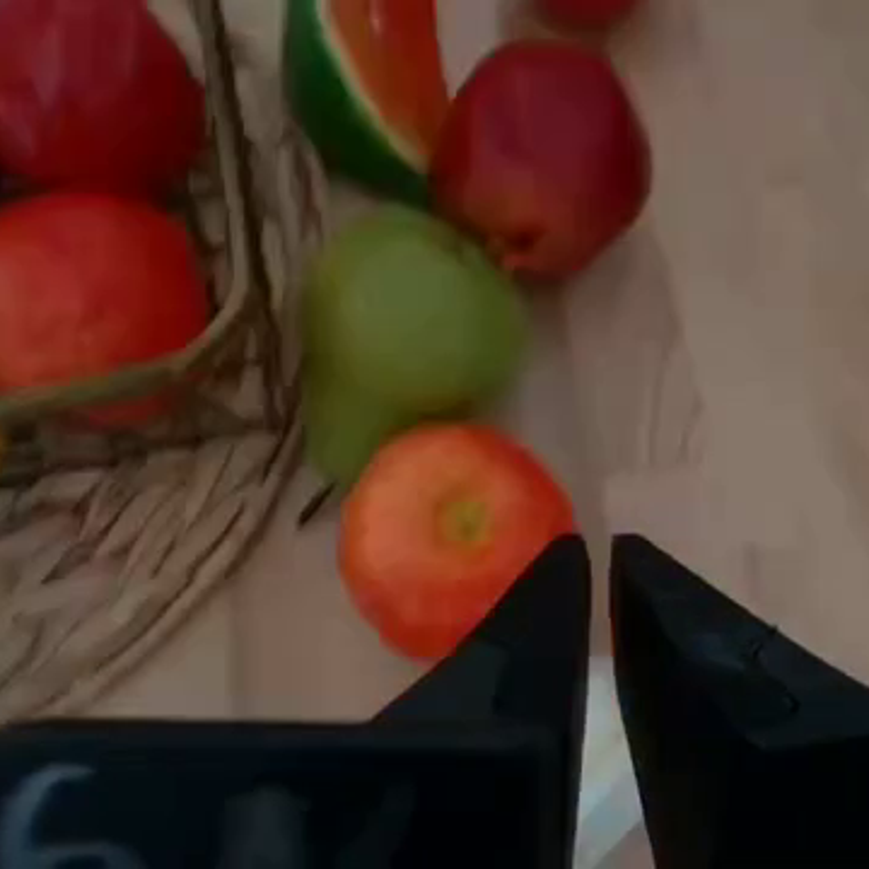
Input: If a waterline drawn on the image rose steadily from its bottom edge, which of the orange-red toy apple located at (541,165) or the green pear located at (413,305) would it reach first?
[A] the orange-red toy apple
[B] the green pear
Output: B
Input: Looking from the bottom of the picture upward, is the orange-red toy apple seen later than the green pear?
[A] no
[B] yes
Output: B
